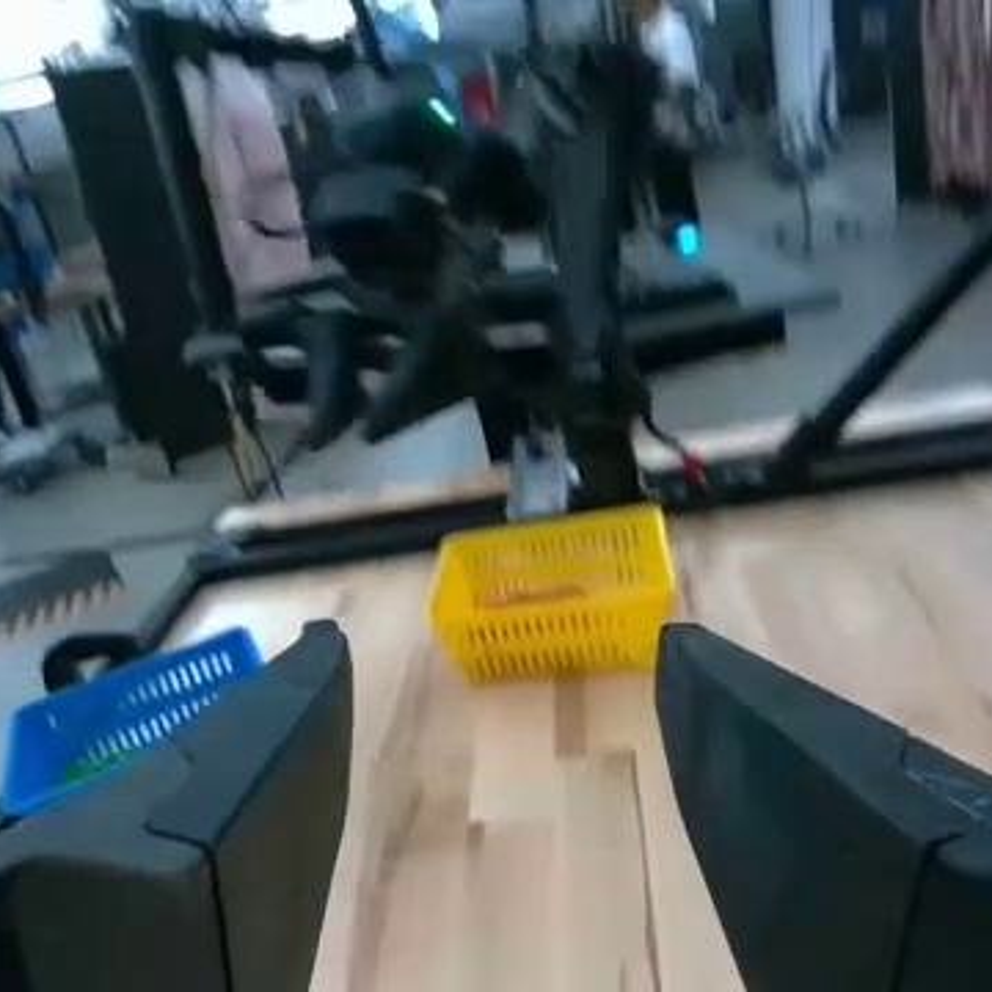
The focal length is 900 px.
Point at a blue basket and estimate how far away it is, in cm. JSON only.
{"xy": [78, 731], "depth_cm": 56.3}
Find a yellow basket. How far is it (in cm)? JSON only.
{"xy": [533, 632], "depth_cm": 53.9}
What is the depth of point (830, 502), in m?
0.680
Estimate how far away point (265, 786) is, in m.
0.068
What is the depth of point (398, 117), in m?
0.482
